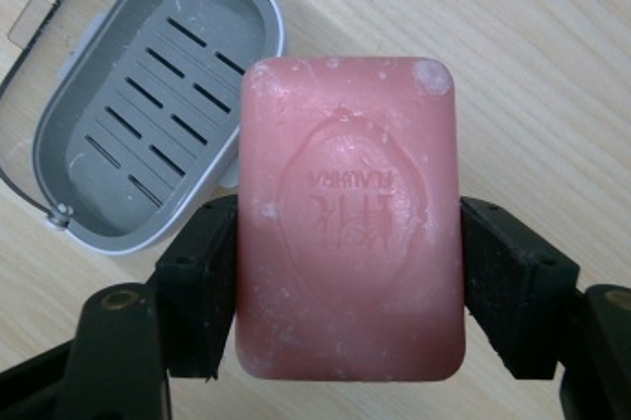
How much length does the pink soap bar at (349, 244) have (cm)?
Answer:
Roughly 7.1 cm.
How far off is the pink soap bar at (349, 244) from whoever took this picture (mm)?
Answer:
Its depth is about 87 mm.
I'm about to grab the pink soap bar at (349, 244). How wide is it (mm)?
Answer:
Around 49 mm across.
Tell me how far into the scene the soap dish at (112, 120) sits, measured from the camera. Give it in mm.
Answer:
Estimated at 181 mm.
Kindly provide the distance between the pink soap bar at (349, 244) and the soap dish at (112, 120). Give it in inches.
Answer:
That's roughly 5.7 in.
